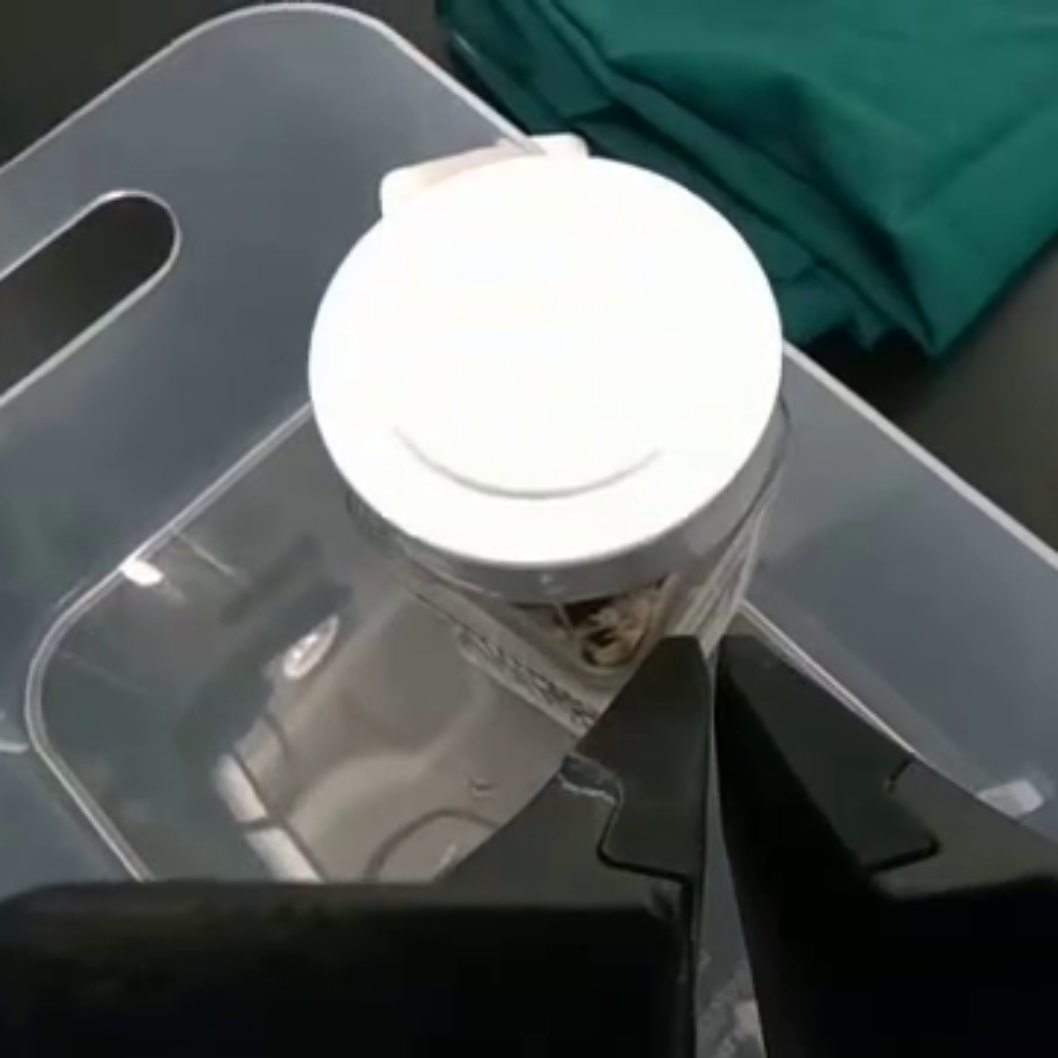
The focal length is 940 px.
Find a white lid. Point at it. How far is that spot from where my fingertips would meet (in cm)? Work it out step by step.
Where the fingertips would meet: pixel (723, 682), depth ≈ 10.9 cm
White lid: pixel (545, 357), depth ≈ 9.0 cm
Forward = object depth - fingertip depth = 9.0 - 10.9 = -1.9 cm
Right of the fingertips ≈ -1.9 cm
Down from the fingertips ≈ -3.4 cm
Straight-line distance = sqrt(forward^2 + right^2 + down^2) = sqrt((-1.9)^2 + (-1.9)^2 + (-3.4)^2) = 4.3 cm
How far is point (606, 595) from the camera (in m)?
0.093
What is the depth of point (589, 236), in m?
0.095
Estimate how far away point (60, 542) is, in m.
0.199
